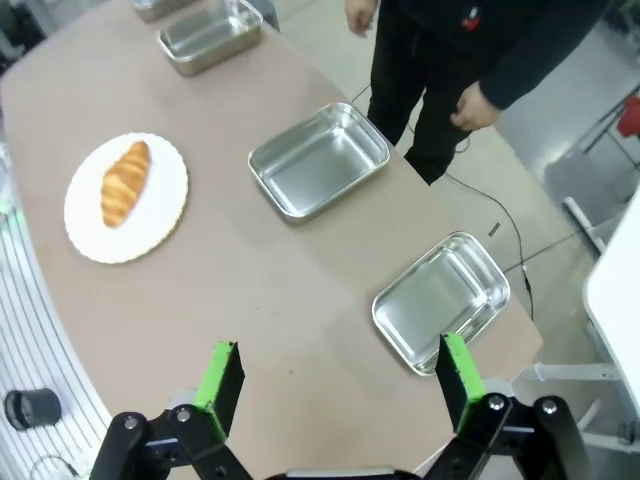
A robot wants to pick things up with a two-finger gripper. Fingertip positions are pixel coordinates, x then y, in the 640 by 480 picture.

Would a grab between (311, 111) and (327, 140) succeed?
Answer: Yes

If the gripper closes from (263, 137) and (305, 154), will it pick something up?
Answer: Yes

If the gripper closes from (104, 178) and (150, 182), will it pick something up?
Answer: Yes

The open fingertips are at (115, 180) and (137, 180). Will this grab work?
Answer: No

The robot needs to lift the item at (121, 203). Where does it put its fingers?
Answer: [[99, 197], [146, 196]]

